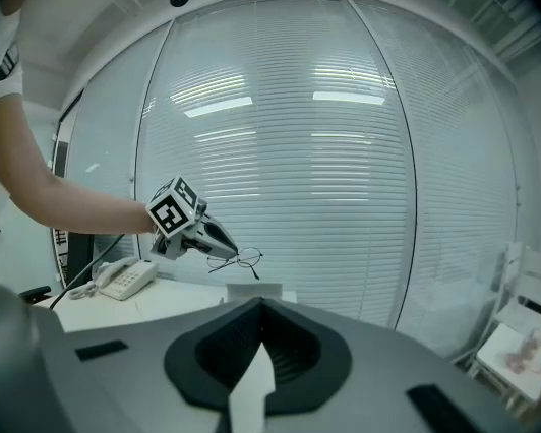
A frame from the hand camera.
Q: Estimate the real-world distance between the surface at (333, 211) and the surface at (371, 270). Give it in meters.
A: 0.253 m
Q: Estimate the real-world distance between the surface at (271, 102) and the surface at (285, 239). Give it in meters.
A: 0.474 m
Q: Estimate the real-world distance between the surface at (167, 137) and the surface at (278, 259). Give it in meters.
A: 0.646 m
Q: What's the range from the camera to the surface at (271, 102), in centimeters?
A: 46.9 cm
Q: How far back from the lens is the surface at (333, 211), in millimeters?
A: 465 mm
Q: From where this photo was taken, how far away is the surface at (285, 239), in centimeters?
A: 48.9 cm
